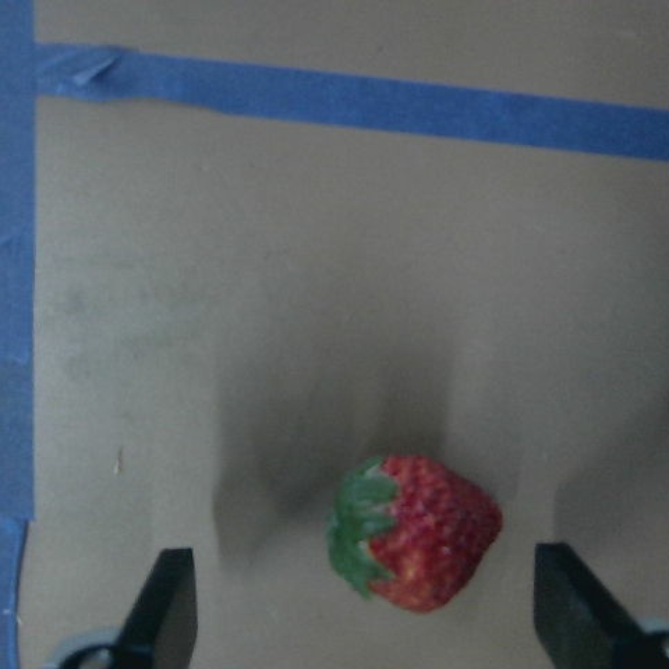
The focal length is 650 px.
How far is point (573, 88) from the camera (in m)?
0.13
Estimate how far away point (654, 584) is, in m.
0.16
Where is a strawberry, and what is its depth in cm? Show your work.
Location: (411, 533)
Endpoints: (338, 491), (473, 573)
Size in the image = sqrt((473 - 338)^2 + (573 - 491)^2) = 158 px
Actual size ≈ 3.2 cm
Depth = focal length * actual size / size in the image = 650 * 3.2 / 158 = 13.2 cm
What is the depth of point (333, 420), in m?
0.15
